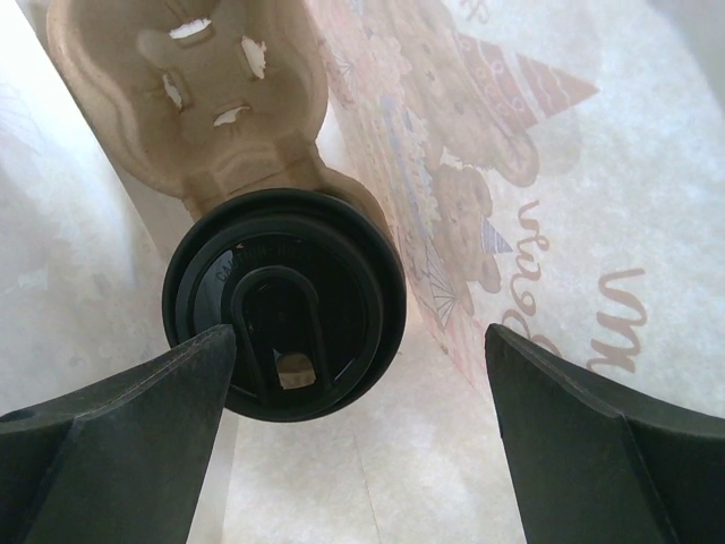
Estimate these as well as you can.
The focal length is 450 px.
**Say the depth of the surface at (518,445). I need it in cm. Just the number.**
12

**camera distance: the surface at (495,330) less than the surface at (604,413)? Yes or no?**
no

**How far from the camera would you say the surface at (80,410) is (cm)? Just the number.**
8

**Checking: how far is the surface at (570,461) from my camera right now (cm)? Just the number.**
9

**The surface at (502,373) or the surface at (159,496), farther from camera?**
surface at (502,373)

